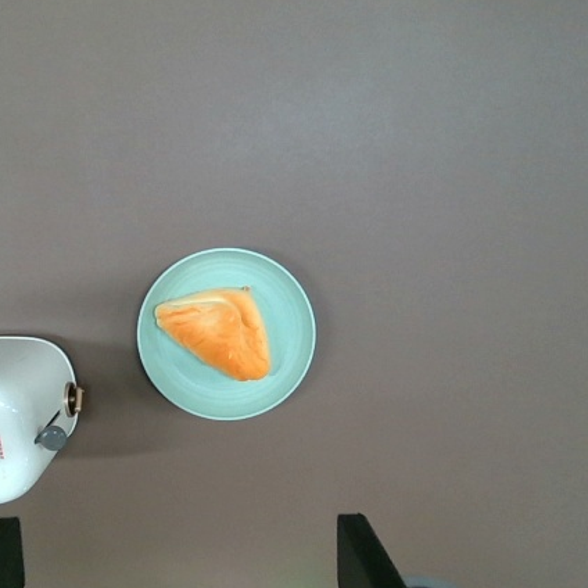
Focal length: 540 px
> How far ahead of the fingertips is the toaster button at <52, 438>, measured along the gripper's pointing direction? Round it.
34 centimeters
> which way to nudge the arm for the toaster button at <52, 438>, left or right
left
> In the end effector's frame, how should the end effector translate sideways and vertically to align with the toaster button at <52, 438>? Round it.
15 centimeters to the left, 10 centimeters down
